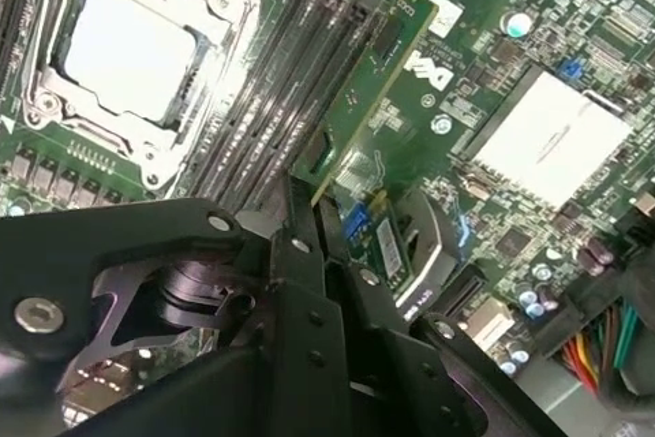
The true width of the silver chip is 1.8 in.
